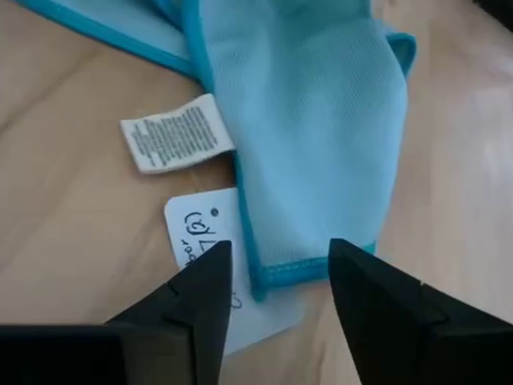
1. How far must the arm move sideways so the gripper is aligned with the tags at <175, 132>? Roughly is fine. Reply in plain English.
The left/right displacement of the tags at <175, 132> relative to the tool tip is 3 cm left.
2. wrist cam: the tags at <175, 132> above or below the jaws' center line, how far
Roughly is fine. Reply in plain English.
According to the wrist camera, the tags at <175, 132> sits relative to the claw's center line at 3 cm up.
3. Give the along-axis distance from the fingertip plane to the tags at <175, 132>. Roughly is fine. Reply in plain English.
The along-axis distance from the fingertips to the tags at <175, 132> works out to 2 cm.
